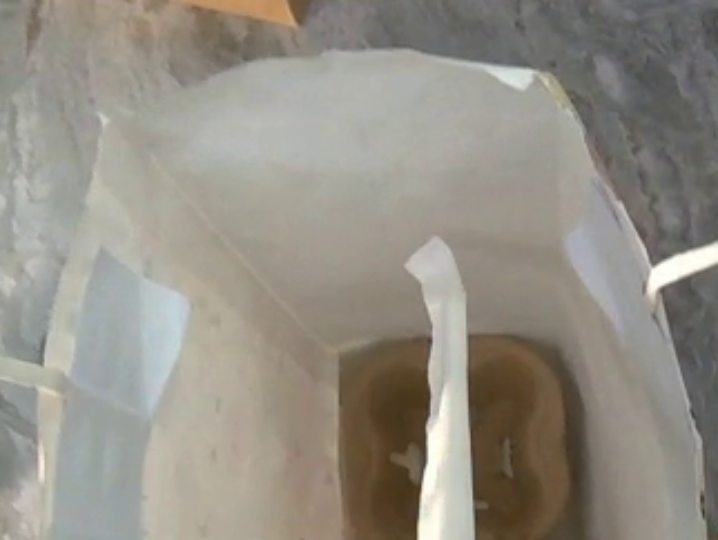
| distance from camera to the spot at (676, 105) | 49 centimetres |
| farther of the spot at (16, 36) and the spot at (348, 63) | the spot at (16, 36) |
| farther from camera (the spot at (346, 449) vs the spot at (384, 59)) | the spot at (346, 449) |
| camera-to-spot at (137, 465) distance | 24 centimetres |
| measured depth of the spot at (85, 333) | 22 centimetres |
